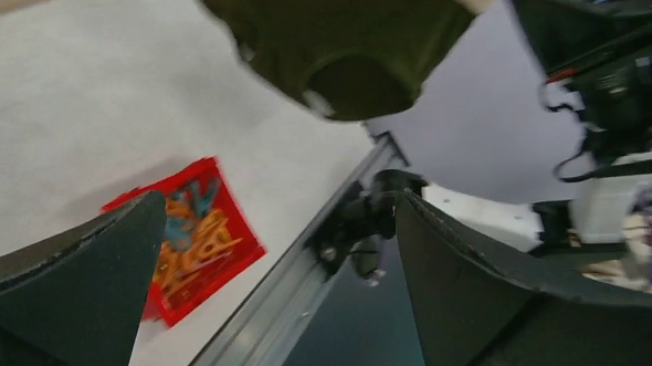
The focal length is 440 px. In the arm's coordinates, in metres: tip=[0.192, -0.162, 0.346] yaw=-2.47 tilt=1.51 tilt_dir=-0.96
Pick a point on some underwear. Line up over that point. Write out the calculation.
Underwear: pixel (321, 23)
Going straight down, the gripper lands at: (5, 333)
Error right in the picture ~ 0.097 m
Error up in the picture ~ 0.231 m
Picture right, in the arm's axes = (cos(yaw), sin(yaw)) = (cos(-2.47), sin(-2.47)) = (-0.783, -0.622)
Picture up, in the arm's axes = (-sin(yaw), cos(yaw)) = (0.622, -0.783)
Move = error right * picture right + error up * picture up = 0.097 * (-0.783, -0.622) + 0.231 * (0.622, -0.783) = (0.068, -0.241) m
New position = tip + move = (0.192, -0.162) + (0.068, -0.241) = (0.260, -0.403) m
Length of the move = sqrt(0.068**2 + (-0.241)**2) = 0.250 m
Lined up to begin with (within 0.02 m)? 0.250 >= 0.02, so no
